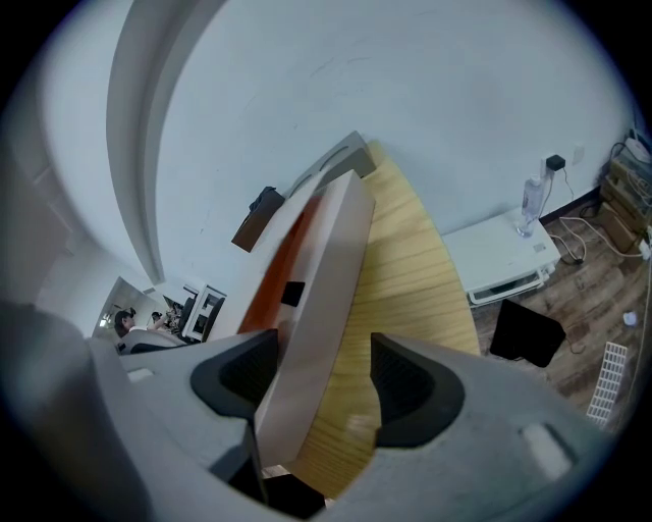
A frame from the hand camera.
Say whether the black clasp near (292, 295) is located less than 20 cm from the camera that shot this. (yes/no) Yes.
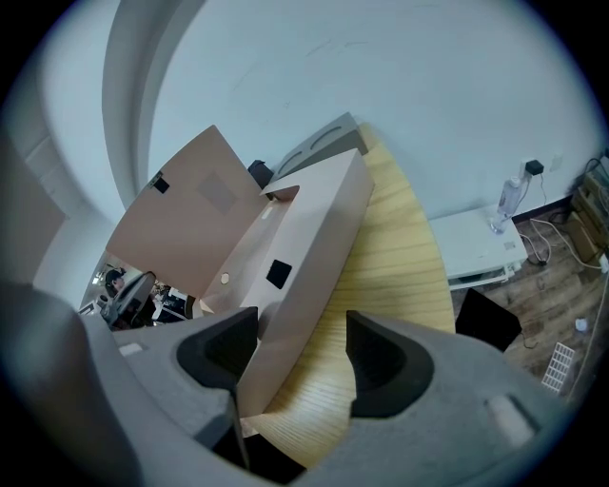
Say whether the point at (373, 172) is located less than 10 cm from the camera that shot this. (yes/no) No.
